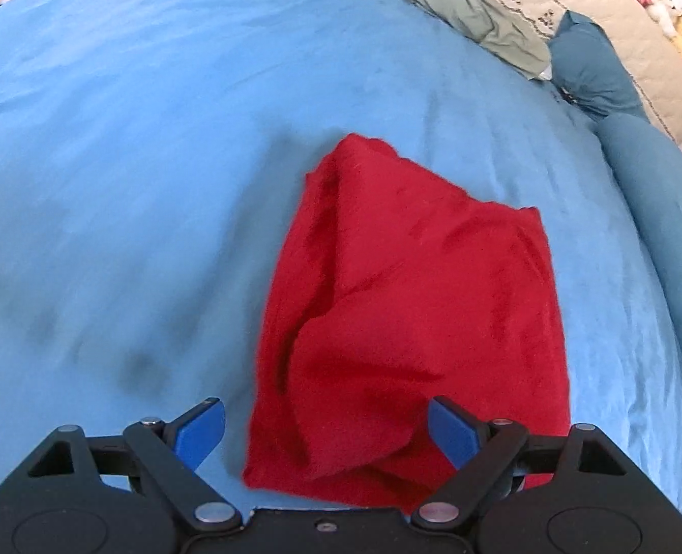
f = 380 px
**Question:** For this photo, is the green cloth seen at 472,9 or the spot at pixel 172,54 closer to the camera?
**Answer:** spot at pixel 172,54

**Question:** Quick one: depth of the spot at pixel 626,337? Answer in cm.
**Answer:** 39.7

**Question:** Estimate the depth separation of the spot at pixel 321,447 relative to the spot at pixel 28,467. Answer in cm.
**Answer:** 8.5

